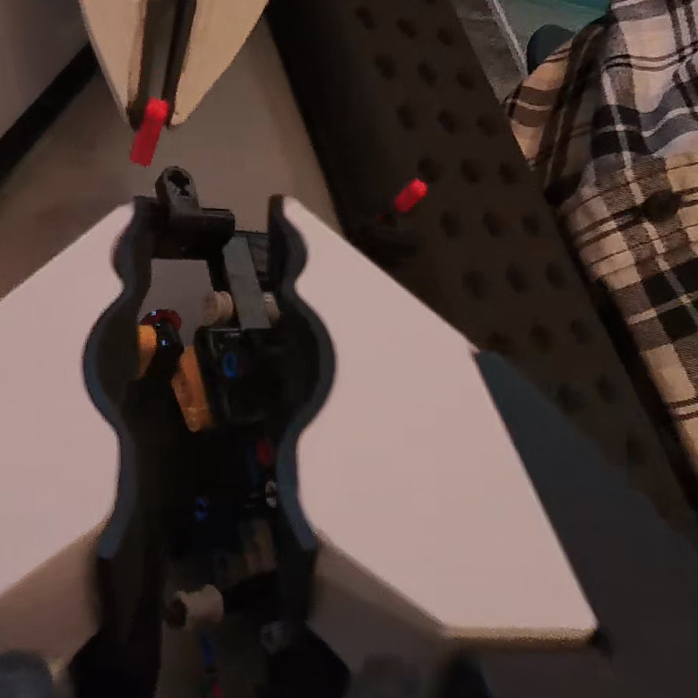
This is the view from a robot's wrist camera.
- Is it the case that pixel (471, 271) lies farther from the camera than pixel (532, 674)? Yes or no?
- yes
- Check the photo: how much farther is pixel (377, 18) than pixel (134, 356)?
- about 16.4 centimeters
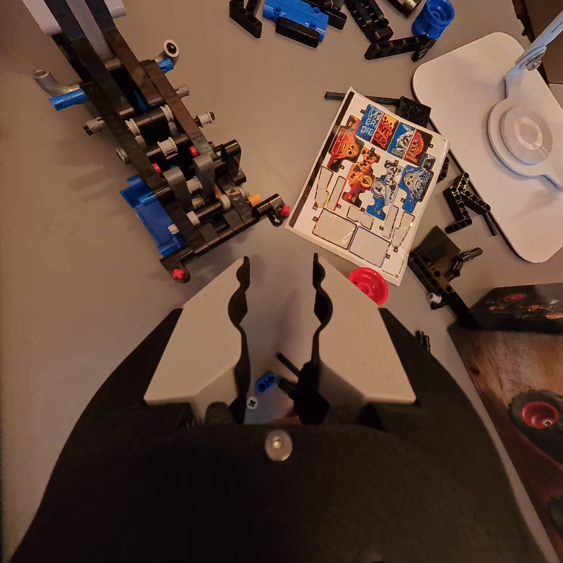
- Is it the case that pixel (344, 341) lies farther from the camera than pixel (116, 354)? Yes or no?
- no
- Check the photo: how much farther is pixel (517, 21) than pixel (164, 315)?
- about 11.4 centimeters
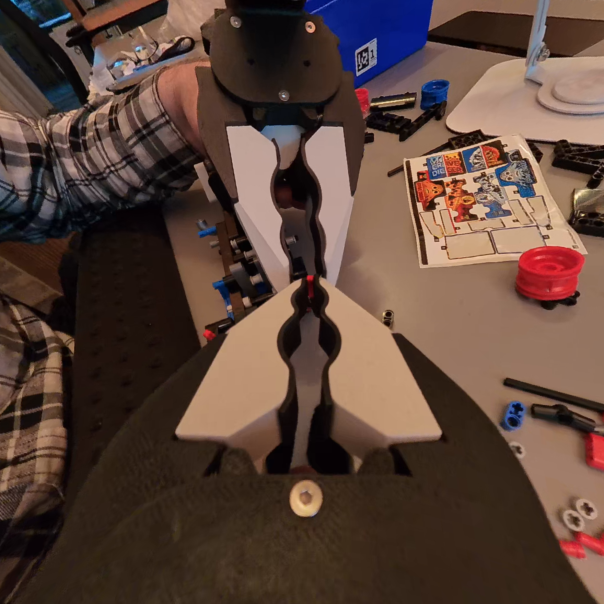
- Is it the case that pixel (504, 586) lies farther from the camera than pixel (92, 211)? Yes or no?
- no
